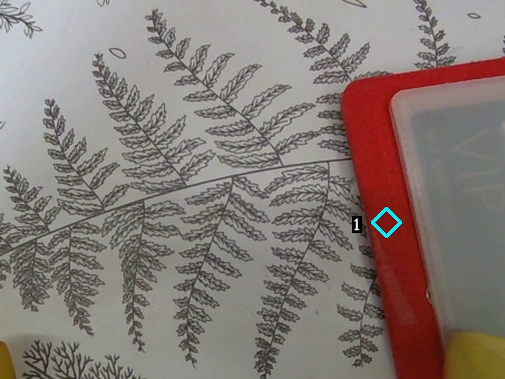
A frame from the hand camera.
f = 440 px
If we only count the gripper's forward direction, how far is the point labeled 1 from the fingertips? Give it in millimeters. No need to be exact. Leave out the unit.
21

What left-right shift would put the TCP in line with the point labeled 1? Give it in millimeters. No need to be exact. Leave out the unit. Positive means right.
38

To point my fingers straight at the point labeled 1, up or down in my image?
up

